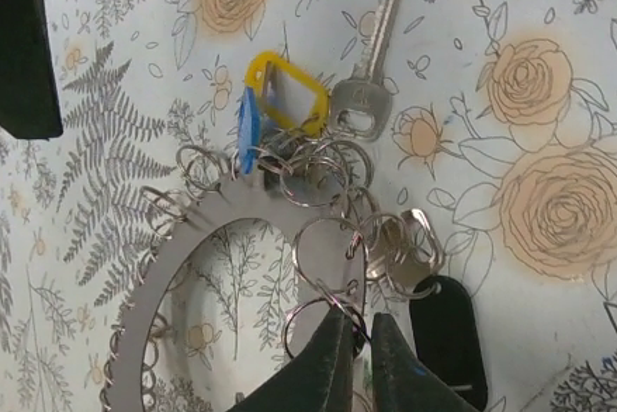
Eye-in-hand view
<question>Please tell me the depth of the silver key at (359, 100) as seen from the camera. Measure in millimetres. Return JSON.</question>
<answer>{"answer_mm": 200}</answer>
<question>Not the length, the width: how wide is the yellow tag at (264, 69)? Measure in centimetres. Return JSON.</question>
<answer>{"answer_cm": 2.2}</answer>
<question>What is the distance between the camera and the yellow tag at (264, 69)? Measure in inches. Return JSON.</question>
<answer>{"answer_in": 8.7}</answer>
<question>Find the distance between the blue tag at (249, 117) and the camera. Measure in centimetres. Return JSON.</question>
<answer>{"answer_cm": 20.5}</answer>
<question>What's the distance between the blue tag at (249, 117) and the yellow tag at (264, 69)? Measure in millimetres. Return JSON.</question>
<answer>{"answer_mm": 27}</answer>
